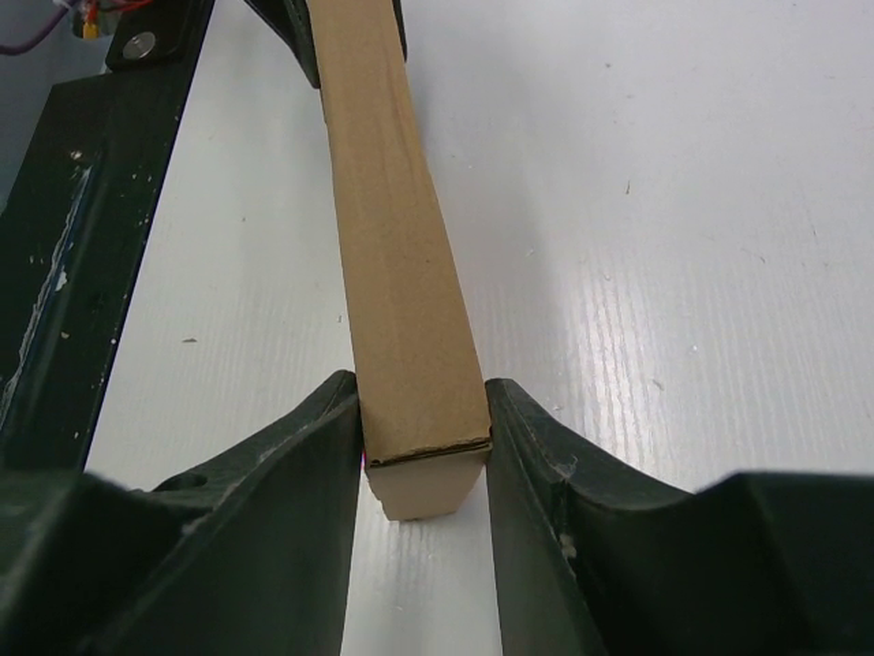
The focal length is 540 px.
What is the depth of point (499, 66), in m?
0.339
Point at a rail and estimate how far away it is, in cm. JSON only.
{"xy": [82, 205], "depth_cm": 37.8}
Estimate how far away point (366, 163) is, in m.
0.157
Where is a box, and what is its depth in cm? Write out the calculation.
Position in the image: (398, 274)
Edge pixels: (342, 262), (450, 248)
Span in pixels = √((450 - 342)² + (262 - 248)²) = 109 px
Physical span ≈ 2.9 cm
Distance from the camera = focal length × physical span / span in pixels = 540 × 2.9 / 109 = 14.4 cm
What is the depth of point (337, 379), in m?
0.139
